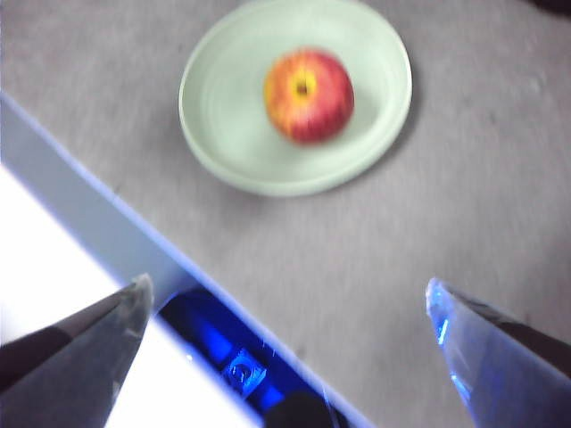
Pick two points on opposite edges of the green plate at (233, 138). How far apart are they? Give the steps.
Physical size ≈ 19.5 cm
Edge pixels: (179, 98), (409, 98)
Size in pixels = 409 − 179 = 230 px
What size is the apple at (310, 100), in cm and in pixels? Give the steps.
Physical size ≈ 6.8 cm
Edge pixels: (287, 54), (329, 137)
Size in pixels = √((329 − 287)² + (137 − 54)²) = 93 px
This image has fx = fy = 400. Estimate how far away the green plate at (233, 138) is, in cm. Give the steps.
Distance = focal length × physical size / size in pixels = 400 × 19.5 / 230 = 33.9 cm
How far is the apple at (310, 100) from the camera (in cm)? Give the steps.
Distance = focal length × physical size / size in pixels = 400 × 6.8 / 93 = 29.2 cm
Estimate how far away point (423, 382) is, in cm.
28.0
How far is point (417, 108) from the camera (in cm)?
34.7
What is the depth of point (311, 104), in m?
0.293
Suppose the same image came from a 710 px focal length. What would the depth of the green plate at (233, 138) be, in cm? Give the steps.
Distance = focal length × physical size / size in pixels = 710 × 19.5 / 230 = 60.2 cm
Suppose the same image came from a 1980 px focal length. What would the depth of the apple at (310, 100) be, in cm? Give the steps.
Distance = focal length × physical size / size in pixels = 1980 × 6.8 / 93 = 144.8 cm
